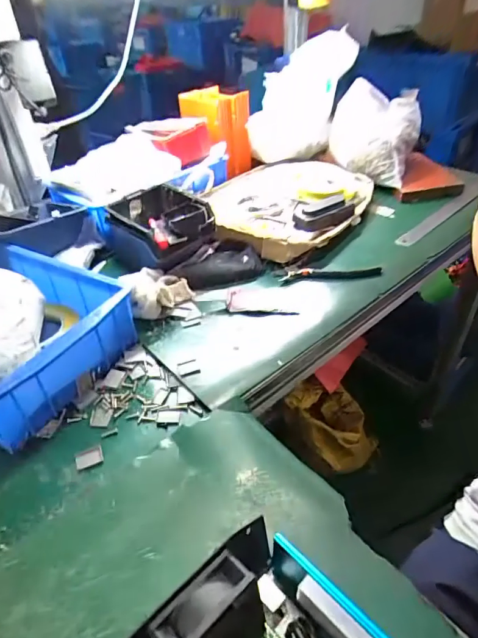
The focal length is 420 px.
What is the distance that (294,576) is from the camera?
27.8 cm

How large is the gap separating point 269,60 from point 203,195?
2.00 metres

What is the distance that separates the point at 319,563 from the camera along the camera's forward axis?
12.68 inches

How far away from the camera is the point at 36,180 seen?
71.4cm

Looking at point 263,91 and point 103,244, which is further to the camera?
point 263,91

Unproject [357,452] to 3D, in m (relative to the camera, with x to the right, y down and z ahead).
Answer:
(0.322, 0.363, 1.135)

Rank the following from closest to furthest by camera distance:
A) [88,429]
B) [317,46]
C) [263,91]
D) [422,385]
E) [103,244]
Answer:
[88,429] → [103,244] → [317,46] → [263,91] → [422,385]

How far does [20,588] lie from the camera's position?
31.3 centimetres

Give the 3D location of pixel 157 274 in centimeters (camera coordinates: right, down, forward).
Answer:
(-11.6, -6.3, 59.3)

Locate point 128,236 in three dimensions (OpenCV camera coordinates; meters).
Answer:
(-0.163, -0.122, 0.620)

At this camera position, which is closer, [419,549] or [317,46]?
[419,549]

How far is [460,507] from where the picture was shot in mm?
493

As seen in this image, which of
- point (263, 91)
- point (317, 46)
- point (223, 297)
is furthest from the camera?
point (263, 91)

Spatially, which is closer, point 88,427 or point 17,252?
point 88,427

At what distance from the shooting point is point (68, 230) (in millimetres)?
622

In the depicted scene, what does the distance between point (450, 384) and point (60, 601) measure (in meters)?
1.11

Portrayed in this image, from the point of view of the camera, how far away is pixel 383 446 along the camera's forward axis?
47.23 inches

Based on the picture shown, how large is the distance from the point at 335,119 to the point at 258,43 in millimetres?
1841

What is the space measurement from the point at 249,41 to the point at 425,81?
1216 mm

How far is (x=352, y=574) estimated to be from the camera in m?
0.32

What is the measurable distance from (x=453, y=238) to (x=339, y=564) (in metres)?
0.51

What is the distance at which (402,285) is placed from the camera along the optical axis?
0.58 m

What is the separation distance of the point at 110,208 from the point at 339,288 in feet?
1.18
